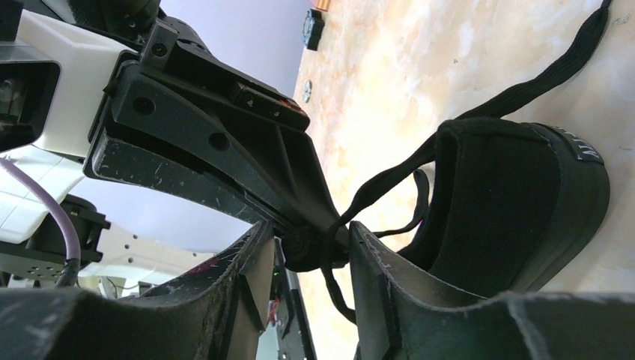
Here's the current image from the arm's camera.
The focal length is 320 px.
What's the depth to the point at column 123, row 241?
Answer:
Roughly 44cm.
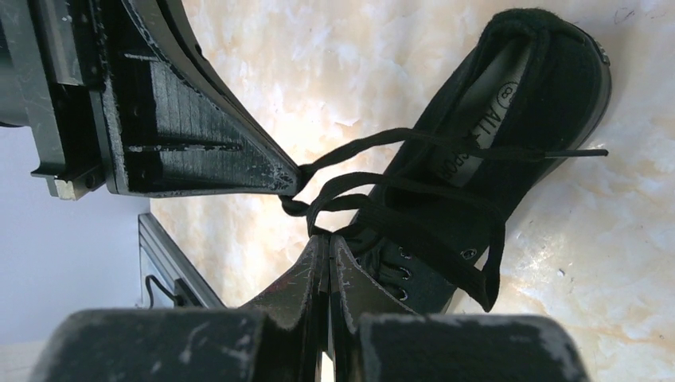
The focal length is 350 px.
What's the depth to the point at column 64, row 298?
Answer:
Roughly 68cm.
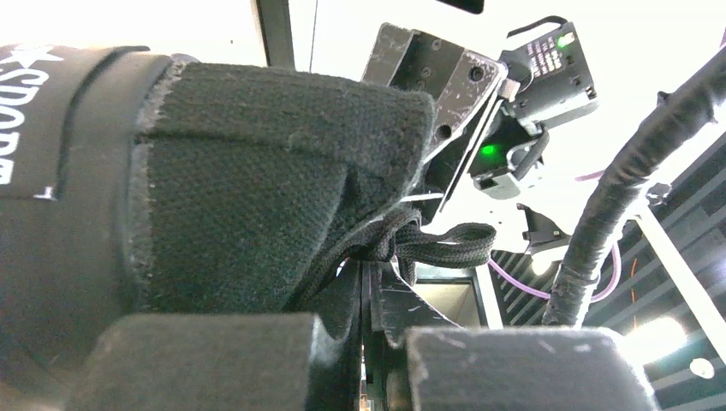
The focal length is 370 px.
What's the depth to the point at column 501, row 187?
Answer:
Roughly 33cm.
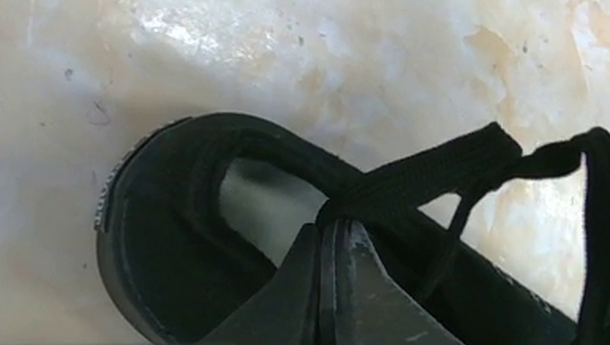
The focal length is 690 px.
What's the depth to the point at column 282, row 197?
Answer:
Roughly 21cm.
